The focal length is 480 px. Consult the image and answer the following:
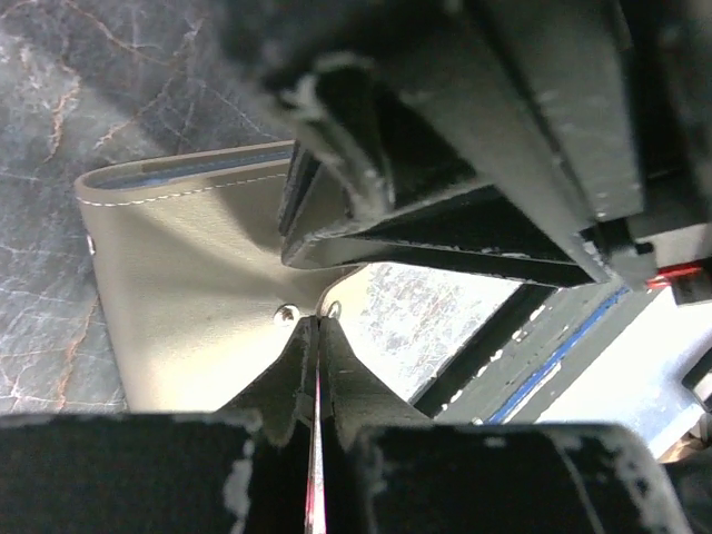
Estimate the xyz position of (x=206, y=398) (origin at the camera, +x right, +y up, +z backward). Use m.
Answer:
(-0.051, -0.045, -0.162)

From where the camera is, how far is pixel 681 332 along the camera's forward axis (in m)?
0.435

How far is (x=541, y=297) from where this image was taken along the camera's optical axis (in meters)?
0.279

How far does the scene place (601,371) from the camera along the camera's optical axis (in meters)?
0.383

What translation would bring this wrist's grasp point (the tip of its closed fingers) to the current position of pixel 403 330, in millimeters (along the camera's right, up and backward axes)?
(33, -11, -76)

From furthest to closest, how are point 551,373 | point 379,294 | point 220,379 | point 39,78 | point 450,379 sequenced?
point 551,373 → point 450,379 → point 379,294 → point 220,379 → point 39,78

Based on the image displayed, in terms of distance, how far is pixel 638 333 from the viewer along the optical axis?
1.256 feet

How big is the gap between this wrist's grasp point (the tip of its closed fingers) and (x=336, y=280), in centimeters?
1.6

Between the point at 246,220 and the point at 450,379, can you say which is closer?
the point at 246,220

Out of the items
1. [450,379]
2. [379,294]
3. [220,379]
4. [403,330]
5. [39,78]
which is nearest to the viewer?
[39,78]

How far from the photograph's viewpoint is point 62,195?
11.7cm

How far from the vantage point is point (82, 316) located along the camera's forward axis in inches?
5.39

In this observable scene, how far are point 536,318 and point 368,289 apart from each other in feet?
0.447

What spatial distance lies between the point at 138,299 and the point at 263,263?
0.120 feet

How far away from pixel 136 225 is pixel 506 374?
0.249m

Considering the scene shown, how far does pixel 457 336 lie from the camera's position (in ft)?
0.828

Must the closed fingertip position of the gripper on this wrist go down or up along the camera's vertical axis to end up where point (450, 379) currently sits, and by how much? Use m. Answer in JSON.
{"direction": "down", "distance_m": 0.044}

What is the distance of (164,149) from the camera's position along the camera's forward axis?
0.411 feet

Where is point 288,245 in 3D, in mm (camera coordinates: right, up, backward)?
(-18, 6, -124)

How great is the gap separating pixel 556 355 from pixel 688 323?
19.0cm

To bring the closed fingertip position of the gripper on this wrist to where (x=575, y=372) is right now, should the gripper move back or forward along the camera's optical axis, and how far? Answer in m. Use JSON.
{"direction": "forward", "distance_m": 0.204}

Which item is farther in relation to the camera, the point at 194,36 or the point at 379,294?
the point at 379,294

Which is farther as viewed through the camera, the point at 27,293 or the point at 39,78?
the point at 27,293

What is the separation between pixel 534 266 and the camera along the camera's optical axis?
0.105 m

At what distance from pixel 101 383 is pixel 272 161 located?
0.092 m

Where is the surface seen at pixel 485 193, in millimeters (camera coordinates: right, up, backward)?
(25, 14, -94)
